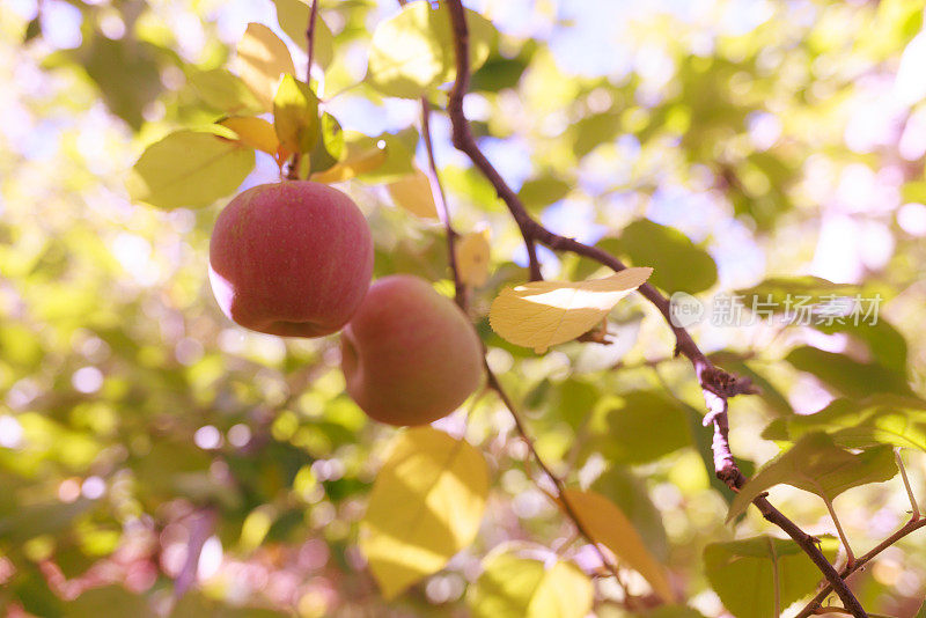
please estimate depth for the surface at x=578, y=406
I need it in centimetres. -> 52 cm
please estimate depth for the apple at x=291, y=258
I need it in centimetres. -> 32 cm
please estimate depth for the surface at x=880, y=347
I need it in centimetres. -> 39 cm
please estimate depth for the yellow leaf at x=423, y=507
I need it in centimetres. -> 41 cm
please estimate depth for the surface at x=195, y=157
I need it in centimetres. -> 36 cm
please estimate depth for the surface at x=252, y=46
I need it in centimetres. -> 34 cm
